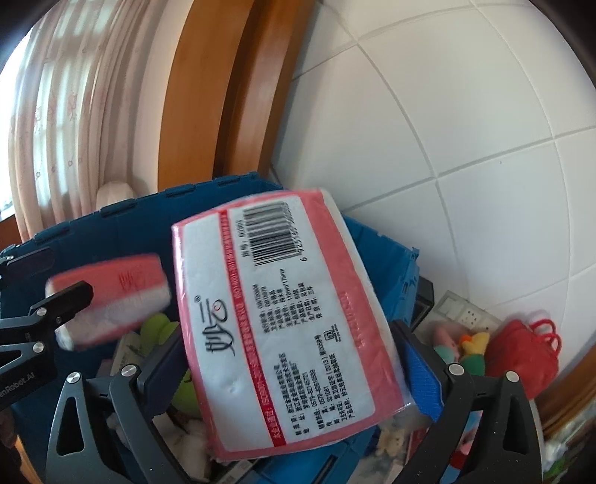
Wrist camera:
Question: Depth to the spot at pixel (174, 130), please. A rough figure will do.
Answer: 52 centimeters

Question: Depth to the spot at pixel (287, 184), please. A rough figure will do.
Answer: 67 centimeters

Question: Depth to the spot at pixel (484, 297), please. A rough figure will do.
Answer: 49 centimeters

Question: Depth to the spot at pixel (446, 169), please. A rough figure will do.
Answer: 45 centimeters

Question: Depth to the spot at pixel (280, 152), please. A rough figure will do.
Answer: 63 centimeters

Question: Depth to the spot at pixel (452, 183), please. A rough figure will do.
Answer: 45 centimeters

